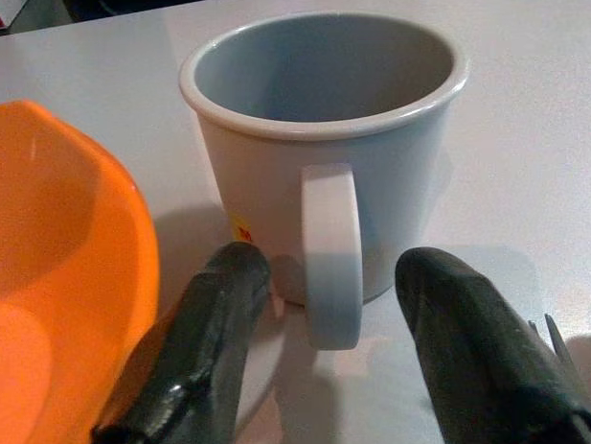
The spot at <210, 376> — depth?

2.4 in.

Find the distance between the spot at <210, 376> and the spot at <9, 327>.

5.3 in.

Say whether the spot at <398, 283> sits closer to the lens than the spot at <417, 48> does.

Yes.

Is the spot at <22, 323> set back farther from the camera than the spot at <498, 117>?

No.

What depth would a depth sensor at the camera report for the spot at <9, 327>?

5.9 in.

From where this photo was taken, how far away is the spot at <53, 122>?

5.6 in.

What's the 3D distance the spot at <53, 122> to the spot at <498, 117>?

8.6 in.

